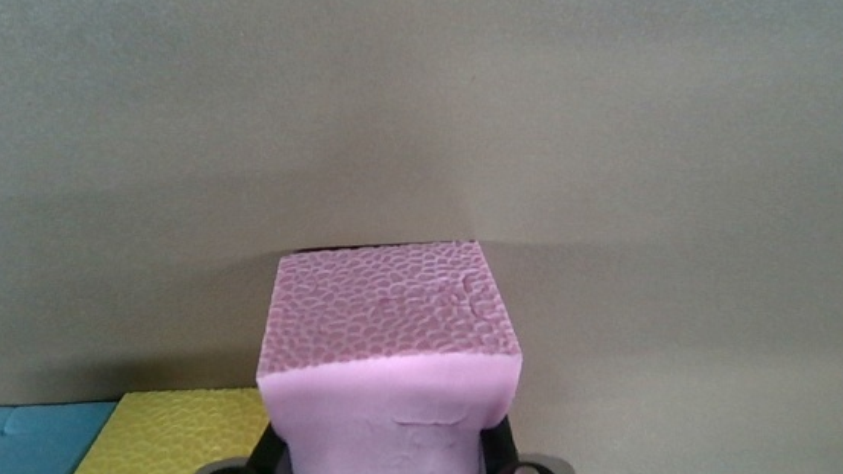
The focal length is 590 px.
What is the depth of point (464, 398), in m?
0.130
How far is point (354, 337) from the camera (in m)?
0.131
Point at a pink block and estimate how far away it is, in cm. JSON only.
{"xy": [391, 355], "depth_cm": 12.5}
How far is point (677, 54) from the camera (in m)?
0.160
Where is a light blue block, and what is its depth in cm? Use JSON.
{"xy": [8, 459], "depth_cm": 18.1}
